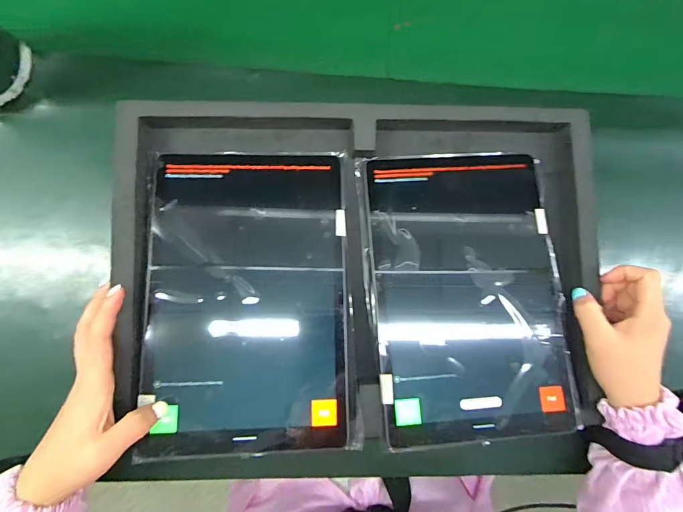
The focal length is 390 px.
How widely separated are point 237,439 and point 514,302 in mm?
263

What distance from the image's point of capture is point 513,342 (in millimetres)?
341

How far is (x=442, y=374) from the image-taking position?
333 millimetres

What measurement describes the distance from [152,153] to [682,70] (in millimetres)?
966

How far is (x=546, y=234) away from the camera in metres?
0.361

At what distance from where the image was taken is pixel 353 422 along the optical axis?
320 millimetres

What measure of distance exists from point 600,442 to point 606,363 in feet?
0.301

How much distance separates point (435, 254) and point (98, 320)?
0.910ft

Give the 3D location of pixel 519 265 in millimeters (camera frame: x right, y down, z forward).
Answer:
(161, 8, 350)

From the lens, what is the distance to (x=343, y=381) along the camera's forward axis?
12.85 inches

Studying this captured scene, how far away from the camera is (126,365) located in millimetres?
310

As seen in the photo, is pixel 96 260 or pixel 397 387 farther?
pixel 96 260

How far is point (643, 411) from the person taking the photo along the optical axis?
0.310 m

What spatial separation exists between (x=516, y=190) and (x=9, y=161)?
1.570 ft

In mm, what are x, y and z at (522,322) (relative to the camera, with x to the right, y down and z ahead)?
(161, 59, 343)

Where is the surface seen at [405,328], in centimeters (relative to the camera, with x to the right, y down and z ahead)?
(5.6, 6.3, 33.9)

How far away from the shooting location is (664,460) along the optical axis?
0.320 meters

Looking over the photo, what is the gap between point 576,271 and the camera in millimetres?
360

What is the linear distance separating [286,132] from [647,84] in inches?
32.88

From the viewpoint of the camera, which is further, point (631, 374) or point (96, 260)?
point (96, 260)

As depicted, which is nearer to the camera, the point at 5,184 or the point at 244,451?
the point at 244,451
